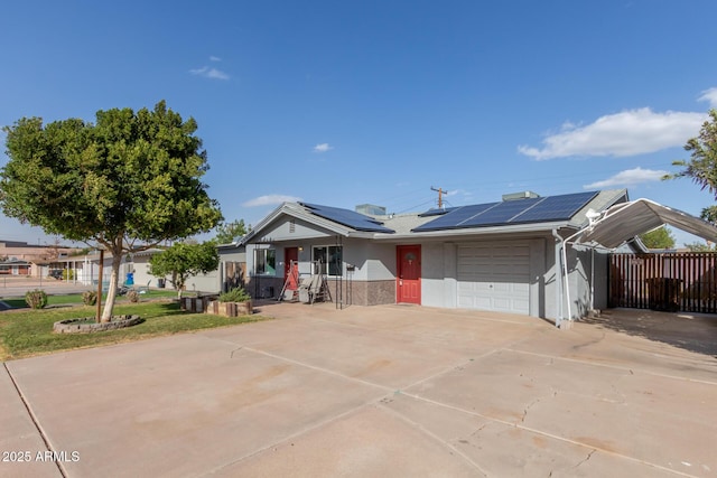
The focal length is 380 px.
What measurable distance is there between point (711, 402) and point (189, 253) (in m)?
17.6

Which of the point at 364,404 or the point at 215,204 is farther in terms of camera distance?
the point at 215,204

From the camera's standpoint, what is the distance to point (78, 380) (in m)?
5.80

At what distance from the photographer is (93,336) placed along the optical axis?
8.99 meters

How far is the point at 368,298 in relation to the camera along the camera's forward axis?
14.2 metres

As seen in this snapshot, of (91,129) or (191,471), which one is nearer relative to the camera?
(191,471)

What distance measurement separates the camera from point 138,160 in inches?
374

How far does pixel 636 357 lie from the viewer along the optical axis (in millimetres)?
6898

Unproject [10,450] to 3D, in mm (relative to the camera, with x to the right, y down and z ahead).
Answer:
(-3313, 2016, 3635)

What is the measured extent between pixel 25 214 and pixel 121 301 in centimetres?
994

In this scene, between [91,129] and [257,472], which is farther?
[91,129]

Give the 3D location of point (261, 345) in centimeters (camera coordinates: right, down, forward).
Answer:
(-204, 224, 802)

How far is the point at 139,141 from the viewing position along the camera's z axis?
385 inches

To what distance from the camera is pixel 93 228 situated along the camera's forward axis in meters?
9.82

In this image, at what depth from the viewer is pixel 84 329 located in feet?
31.1

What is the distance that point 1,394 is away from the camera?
203 inches

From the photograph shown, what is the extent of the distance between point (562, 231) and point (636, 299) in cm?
676

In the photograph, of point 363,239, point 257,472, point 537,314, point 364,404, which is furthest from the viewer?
point 363,239

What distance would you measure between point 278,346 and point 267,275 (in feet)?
35.5

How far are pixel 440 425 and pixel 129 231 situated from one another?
9269 mm

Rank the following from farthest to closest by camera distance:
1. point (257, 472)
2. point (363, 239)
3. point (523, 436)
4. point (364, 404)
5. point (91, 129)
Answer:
point (363, 239), point (91, 129), point (364, 404), point (523, 436), point (257, 472)

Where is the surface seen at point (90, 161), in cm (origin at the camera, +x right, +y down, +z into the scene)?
(-615, -177, 874)

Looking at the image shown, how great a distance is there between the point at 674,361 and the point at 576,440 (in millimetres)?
4460
